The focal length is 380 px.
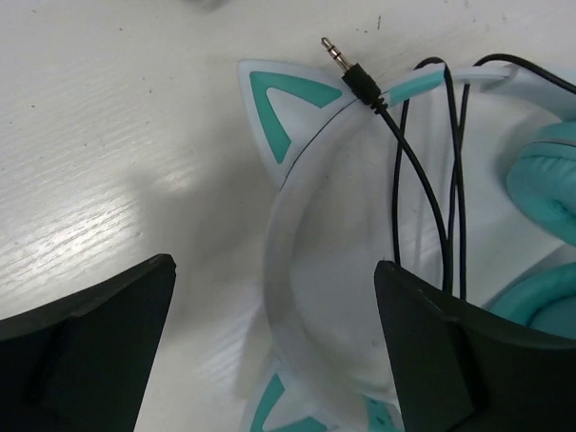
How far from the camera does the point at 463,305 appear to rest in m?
0.095

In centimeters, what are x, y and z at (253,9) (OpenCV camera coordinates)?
(-1.5, -9.1, 16.5)

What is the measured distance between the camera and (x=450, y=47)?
7.23 inches

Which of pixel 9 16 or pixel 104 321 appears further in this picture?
pixel 9 16

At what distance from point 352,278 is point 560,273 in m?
0.110

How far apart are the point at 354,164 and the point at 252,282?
0.075m

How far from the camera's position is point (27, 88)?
152 mm

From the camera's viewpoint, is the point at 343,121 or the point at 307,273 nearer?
the point at 343,121

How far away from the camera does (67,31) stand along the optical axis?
0.152 metres

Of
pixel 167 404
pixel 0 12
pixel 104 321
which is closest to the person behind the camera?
pixel 104 321

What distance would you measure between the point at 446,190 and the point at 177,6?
153 millimetres

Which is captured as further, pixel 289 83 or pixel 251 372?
pixel 251 372

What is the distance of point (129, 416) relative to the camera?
11.1cm

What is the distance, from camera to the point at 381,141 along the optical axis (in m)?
0.183

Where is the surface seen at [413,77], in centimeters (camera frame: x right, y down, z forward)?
(5.0, -5.5, 14.8)

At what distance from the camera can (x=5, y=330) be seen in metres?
0.075

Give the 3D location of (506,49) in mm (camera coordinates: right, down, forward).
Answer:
(110, -84, 189)

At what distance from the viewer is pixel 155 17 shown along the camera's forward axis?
15.8 centimetres

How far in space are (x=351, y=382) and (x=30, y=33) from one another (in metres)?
0.215

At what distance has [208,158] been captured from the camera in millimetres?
169

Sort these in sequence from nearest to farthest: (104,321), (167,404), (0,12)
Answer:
1. (104,321)
2. (0,12)
3. (167,404)

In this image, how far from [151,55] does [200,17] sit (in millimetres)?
27

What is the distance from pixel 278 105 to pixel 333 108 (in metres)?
0.025
